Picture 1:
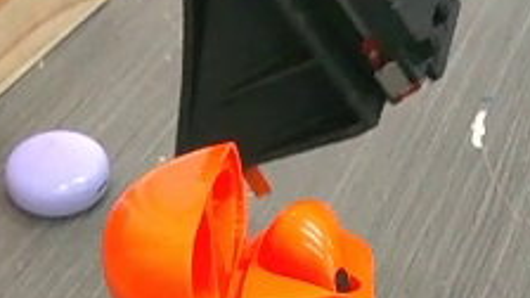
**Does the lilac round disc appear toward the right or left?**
left

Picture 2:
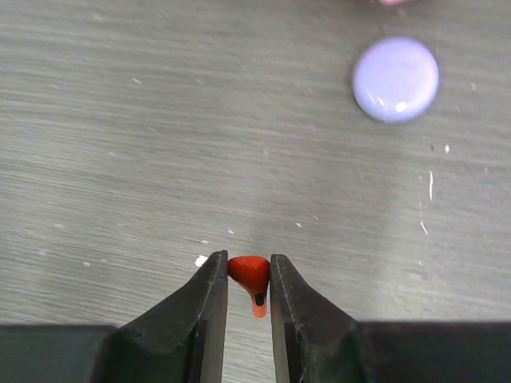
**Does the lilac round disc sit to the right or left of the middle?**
right

